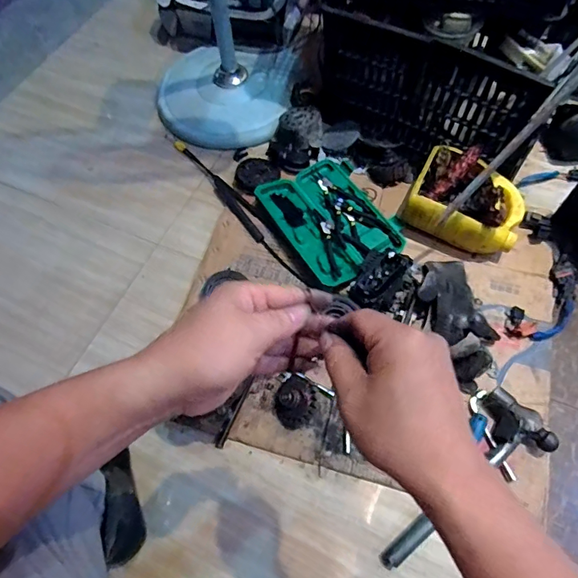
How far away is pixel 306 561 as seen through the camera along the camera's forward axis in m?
0.69

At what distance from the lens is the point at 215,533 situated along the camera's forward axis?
2.331 feet

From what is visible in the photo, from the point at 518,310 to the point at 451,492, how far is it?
696 millimetres

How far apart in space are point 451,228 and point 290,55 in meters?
0.73

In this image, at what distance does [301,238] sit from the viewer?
3.006 feet

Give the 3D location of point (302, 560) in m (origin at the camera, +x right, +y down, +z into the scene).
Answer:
(0.021, 0.425, 0.686)

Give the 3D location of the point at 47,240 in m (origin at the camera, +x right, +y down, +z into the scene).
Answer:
(-0.544, -0.110, 0.986)

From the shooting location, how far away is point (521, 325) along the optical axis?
0.82m

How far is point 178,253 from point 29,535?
715 millimetres

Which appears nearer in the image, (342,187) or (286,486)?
(286,486)

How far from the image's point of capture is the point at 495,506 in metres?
0.22

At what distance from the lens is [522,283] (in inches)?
34.04

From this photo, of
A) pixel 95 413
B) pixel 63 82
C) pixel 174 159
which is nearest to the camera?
pixel 95 413

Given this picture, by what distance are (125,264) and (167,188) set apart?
0.707 ft

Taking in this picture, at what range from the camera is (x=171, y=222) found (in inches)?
39.38

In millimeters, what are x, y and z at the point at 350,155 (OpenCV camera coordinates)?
(144, -315, 1030)

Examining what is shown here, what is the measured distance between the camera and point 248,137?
3.545 ft

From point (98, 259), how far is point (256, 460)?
55.5 cm

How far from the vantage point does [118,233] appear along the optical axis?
3.242 feet

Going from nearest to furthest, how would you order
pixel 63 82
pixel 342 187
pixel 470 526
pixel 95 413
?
pixel 470 526
pixel 95 413
pixel 342 187
pixel 63 82

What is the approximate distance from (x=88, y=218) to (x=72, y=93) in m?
0.49

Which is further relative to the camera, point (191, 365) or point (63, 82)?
point (63, 82)

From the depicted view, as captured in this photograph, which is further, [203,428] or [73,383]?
[203,428]
